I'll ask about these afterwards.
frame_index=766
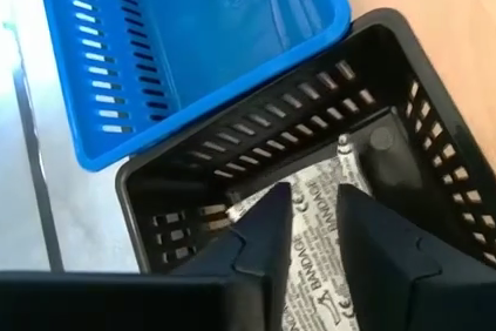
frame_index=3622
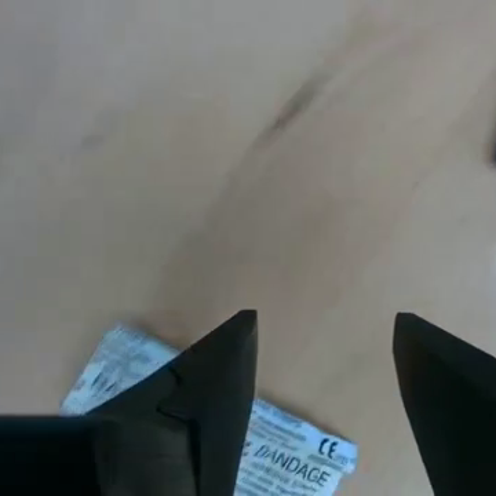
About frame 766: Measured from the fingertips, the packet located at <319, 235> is 0.05 meters away.
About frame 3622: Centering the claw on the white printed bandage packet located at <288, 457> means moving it 0.01 meters left and 0.06 meters down.
